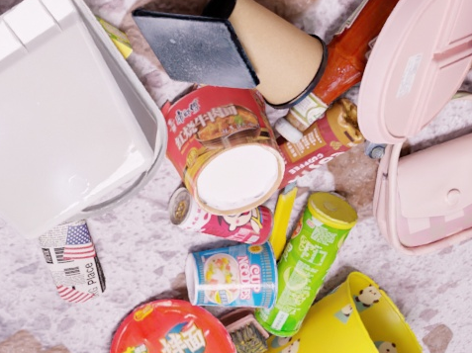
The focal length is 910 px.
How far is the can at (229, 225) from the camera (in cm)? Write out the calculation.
Opposite edges: (168, 204), (272, 227)
True size across the line of sight: about 13.6 cm
Size in pixels = sqrt((272 - 168)^2 + (227 - 204)^2) = 107 px
Depth = focal length * true size / size in pixels = 910 * 13.6 / 107 = 115.7 cm
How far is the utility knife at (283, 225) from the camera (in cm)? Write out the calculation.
Opposite edges: (292, 183), (276, 258)
True size across the line of sight: about 10.5 cm
Size in pixels = sqrt((292 - 276)^2 + (258 - 183)^2) = 77 px
Depth = focal length * true size / size in pixels = 910 * 10.5 / 77 = 124.1 cm
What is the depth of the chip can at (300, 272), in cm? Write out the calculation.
Opposite edges: (339, 195), (270, 333)
True size across the line of sight: about 21.4 cm
Size in pixels = sqrt((339 - 270)^2 + (333 - 195)^2) = 154 px
Depth = focal length * true size / size in pixels = 910 * 21.4 / 154 = 126.5 cm
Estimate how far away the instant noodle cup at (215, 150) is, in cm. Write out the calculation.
Opposite edges: (223, 87), (223, 216)
True size across the line of sight: about 14.8 cm
Size in pixels = 216 - 87 = 129 px
Depth = focal length * true size / size in pixels = 910 * 14.8 / 129 = 104.4 cm
